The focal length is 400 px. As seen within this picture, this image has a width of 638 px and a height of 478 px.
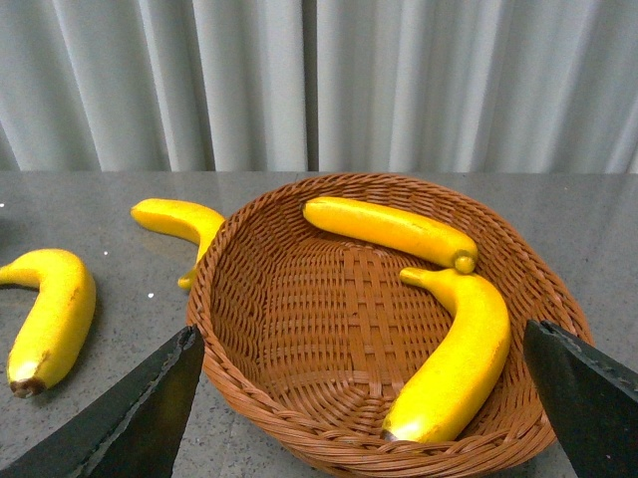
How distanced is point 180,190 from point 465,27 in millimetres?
476

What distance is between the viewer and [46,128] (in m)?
0.649

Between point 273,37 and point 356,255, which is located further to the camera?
point 273,37

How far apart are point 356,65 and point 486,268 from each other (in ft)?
1.299

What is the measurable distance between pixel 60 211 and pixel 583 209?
70.7 centimetres

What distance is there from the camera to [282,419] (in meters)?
0.184

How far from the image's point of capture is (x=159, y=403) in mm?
78

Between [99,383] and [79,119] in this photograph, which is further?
[79,119]

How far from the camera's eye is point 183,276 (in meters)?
0.365

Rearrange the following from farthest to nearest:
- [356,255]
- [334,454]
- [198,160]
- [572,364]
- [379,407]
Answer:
1. [198,160]
2. [356,255]
3. [379,407]
4. [334,454]
5. [572,364]

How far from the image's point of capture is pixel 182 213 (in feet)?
1.451

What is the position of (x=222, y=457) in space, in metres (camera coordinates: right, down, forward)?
(-0.058, 0.129, 0.237)

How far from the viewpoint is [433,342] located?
0.303m

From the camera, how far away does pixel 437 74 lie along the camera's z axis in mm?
602

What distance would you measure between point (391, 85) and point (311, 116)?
5.22 inches

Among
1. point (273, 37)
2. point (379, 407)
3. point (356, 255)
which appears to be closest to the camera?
point (379, 407)

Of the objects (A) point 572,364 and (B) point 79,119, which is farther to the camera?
(B) point 79,119

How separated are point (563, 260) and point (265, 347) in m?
0.335

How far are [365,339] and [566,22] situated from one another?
0.554 metres

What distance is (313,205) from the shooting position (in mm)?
415

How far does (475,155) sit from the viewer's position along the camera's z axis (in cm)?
64.8

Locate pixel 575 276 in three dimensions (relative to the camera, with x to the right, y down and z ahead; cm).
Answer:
(26.0, 3.3, 40.0)

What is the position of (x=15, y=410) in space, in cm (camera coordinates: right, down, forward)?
(-20.6, 11.3, 26.6)
